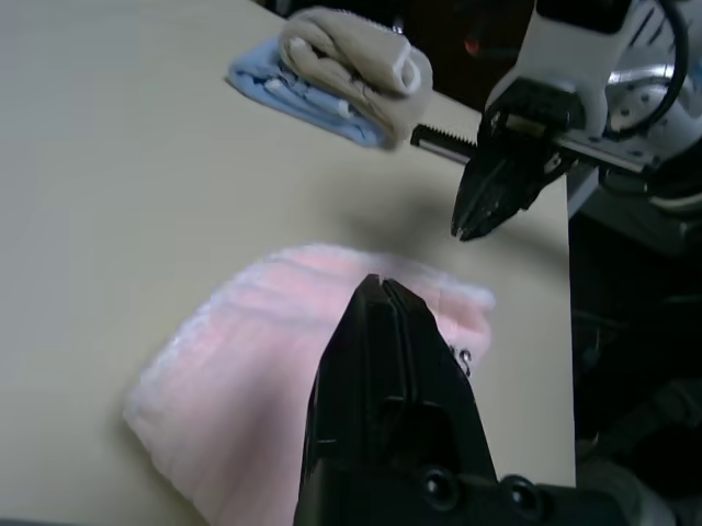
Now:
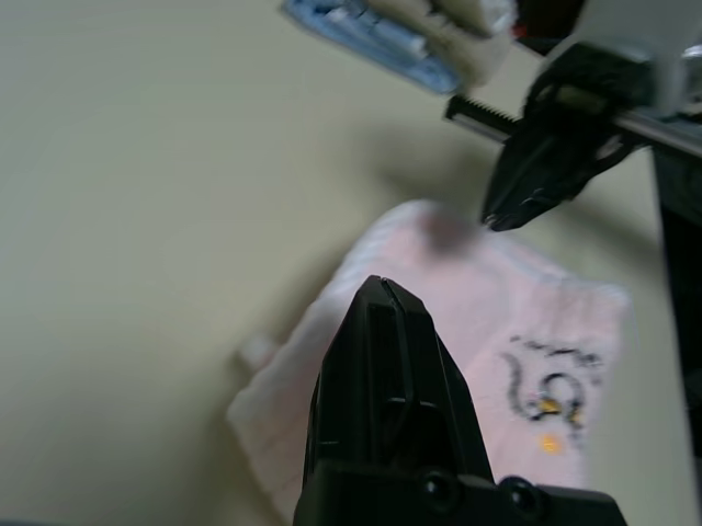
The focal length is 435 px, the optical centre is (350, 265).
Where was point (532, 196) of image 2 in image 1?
moved
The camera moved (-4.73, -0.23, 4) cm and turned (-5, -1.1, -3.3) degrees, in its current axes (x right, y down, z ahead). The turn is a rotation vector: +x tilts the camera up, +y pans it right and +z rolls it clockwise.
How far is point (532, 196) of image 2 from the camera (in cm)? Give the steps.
Match in image 1: it moved, so can't triangulate
Estimated depth ≈ 20.7 cm
